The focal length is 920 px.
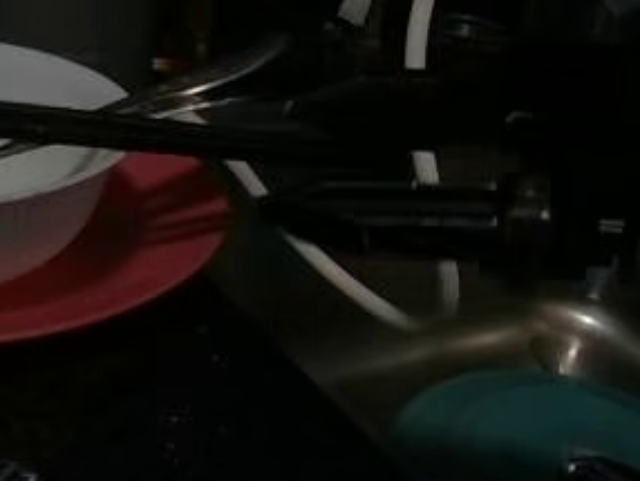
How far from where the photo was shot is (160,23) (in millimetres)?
505

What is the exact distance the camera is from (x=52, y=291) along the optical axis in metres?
0.297

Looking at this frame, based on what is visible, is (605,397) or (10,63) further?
(605,397)

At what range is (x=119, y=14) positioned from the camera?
466 mm

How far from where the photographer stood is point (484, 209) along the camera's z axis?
0.243 metres

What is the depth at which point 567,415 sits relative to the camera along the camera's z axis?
564 millimetres

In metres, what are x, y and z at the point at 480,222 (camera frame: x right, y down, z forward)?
(0.040, -0.004, 0.243)

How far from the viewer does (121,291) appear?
0.295m

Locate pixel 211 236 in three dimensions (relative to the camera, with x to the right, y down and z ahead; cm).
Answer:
(-4.0, -0.1, 32.8)

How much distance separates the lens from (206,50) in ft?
1.884

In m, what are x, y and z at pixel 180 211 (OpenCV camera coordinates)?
(-0.055, -0.011, 0.351)

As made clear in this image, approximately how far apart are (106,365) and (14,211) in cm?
5.6

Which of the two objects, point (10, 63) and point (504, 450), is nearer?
point (10, 63)

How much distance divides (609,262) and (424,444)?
307 millimetres

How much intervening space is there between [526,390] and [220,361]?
336 mm

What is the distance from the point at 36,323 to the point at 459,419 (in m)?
0.333

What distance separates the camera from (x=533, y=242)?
0.781 feet

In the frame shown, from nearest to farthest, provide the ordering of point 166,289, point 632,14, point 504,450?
point 632,14 < point 166,289 < point 504,450

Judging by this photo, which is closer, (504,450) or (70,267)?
(70,267)

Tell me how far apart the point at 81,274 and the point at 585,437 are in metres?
0.354

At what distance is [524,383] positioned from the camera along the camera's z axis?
588 millimetres

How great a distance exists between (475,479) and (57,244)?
0.996 ft

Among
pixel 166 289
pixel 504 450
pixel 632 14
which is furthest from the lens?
pixel 504 450
